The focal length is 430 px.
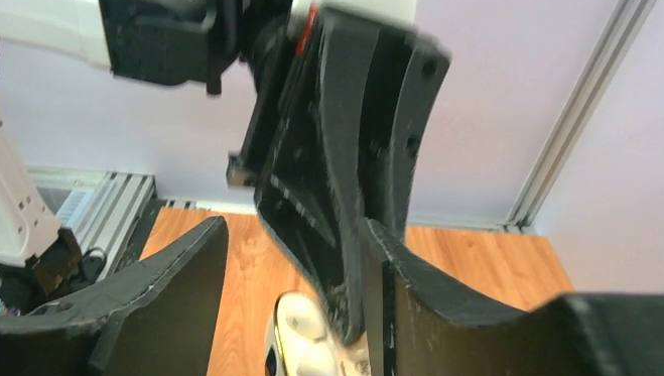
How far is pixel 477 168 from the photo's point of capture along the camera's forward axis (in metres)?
0.820

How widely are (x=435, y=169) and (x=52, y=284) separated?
635 millimetres

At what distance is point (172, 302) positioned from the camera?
94 millimetres

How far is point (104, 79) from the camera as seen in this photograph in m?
0.686

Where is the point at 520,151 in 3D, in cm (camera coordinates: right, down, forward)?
(33.9, -6.6, 79.7)

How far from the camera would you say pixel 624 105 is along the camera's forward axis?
653mm

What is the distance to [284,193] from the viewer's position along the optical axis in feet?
0.640

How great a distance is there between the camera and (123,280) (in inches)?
3.46

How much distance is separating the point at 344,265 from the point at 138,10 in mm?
195

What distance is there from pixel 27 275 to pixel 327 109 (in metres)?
0.467

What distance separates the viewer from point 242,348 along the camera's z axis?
57.6 cm

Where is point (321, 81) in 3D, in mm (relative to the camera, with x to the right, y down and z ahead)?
(-4, -40, 159)

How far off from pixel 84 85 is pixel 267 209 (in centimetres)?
64.7

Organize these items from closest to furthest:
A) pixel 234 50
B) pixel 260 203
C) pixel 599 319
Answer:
1. pixel 599 319
2. pixel 260 203
3. pixel 234 50

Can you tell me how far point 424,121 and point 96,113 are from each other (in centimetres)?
71.1

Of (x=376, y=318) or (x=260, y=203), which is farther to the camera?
(x=260, y=203)

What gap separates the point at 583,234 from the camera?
2.371 feet

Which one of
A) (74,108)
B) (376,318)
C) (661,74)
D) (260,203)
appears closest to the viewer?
(376,318)

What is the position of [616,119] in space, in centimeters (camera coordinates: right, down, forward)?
(42.7, -10.4, 67.0)

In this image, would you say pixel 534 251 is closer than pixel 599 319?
No

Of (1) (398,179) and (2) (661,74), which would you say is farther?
(2) (661,74)

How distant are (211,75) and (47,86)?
60.2 centimetres

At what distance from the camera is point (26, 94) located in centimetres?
69.9
